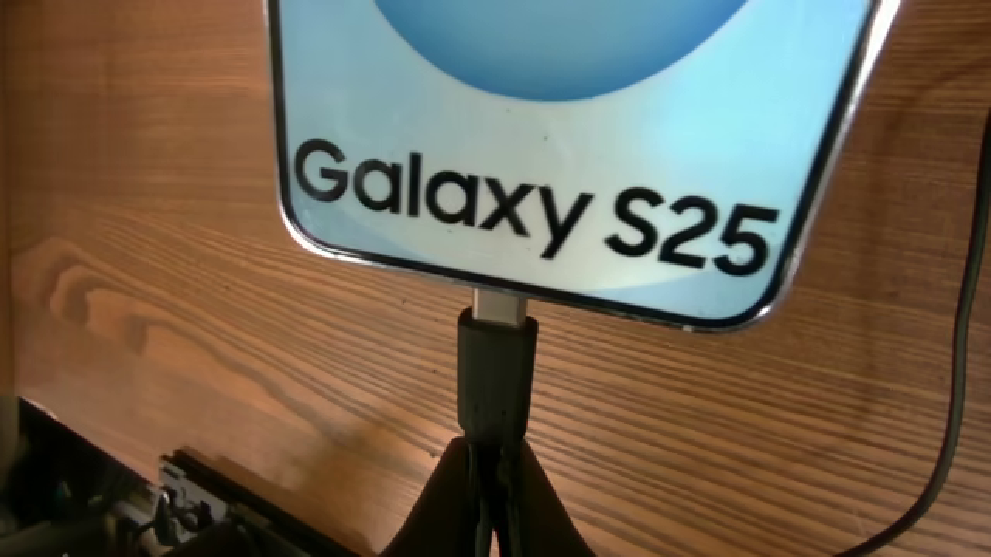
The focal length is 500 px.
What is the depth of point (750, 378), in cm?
25.3
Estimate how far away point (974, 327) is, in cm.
21.0
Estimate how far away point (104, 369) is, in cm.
57.4
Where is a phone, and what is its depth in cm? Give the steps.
Location: (569, 152)
Edge pixels: (279, 165), (833, 165)
Span in pixels = 833 - 279 = 554 px
Actual span: about 7.1 cm
Depth = focal length * actual span / span in pixels = 500 * 7.1 / 554 = 6.4 cm
